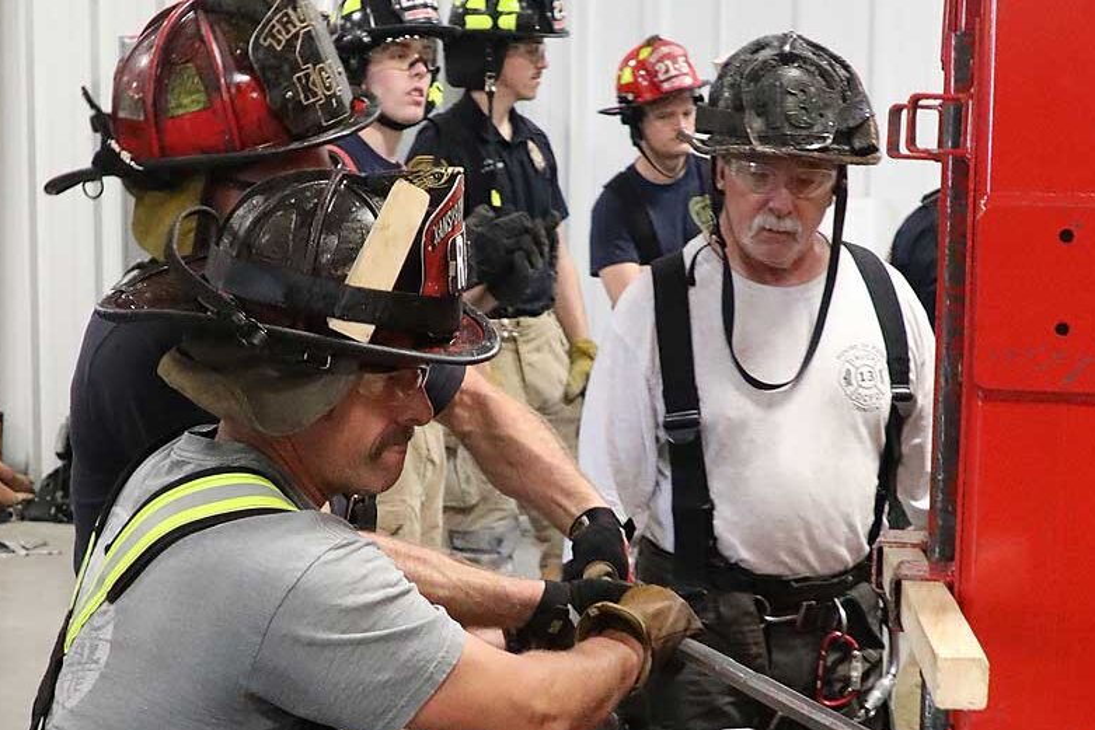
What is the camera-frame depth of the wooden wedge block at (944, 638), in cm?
180.1
